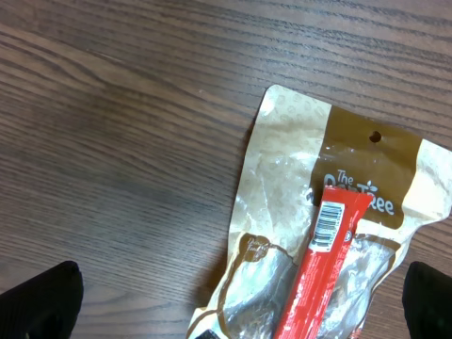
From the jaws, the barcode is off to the right as seen in the photo.
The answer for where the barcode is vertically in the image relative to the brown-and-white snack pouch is down.
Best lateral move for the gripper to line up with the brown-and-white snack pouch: right.
